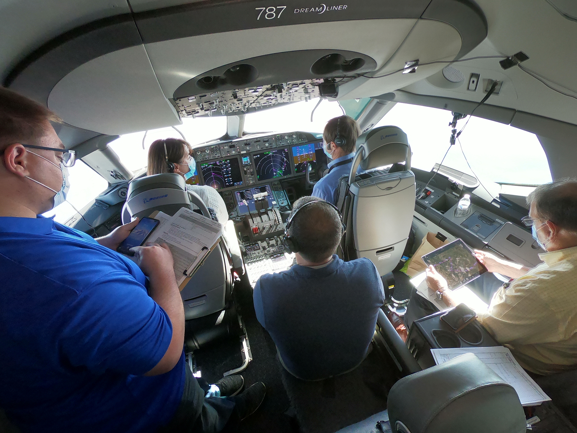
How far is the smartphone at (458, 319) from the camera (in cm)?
125.5
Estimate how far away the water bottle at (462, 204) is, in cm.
267.4
